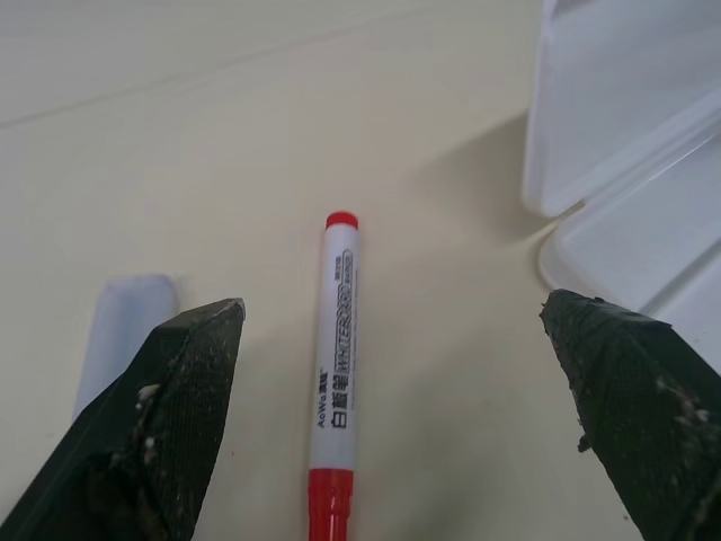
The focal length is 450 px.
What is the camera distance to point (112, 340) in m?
0.152

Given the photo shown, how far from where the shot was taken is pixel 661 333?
73 mm

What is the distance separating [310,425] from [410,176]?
0.393 feet

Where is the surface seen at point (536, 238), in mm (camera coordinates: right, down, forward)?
(76, -15, 191)

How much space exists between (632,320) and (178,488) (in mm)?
79

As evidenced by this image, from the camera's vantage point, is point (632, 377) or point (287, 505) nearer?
point (632, 377)

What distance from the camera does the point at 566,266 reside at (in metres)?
0.181

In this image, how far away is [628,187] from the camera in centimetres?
20.5

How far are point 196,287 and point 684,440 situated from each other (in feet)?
0.503

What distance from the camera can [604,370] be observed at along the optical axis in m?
0.078

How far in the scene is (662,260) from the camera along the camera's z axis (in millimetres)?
186

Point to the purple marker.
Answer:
[118, 331]

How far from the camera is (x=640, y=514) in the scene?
0.069 meters

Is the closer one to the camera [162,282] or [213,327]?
[213,327]

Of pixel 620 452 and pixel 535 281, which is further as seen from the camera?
pixel 535 281

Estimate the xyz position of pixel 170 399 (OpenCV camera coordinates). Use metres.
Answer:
(-0.028, 0.018, 0.065)

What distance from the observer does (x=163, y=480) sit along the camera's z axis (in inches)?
2.45
